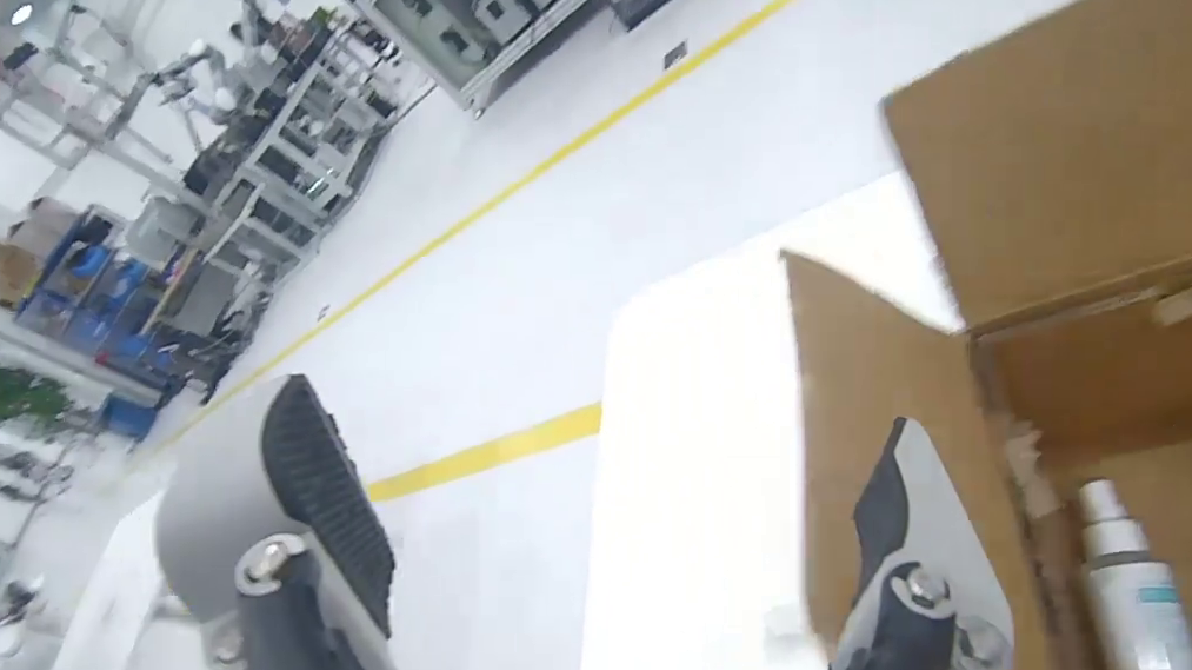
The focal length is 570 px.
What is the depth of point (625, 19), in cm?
258.7
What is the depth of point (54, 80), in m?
4.27
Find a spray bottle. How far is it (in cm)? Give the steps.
Location: (1146, 636)
Edges: (1096, 626), (1180, 604)
Size in the image = √((1180 − 1096)² + (626 − 604)²) = 87 px
Physical size ≈ 4.1 cm
Distance from the camera = focal length × physical size / size in the image = 570 × 4.1 / 87 = 26.9 cm
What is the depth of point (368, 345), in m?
2.82
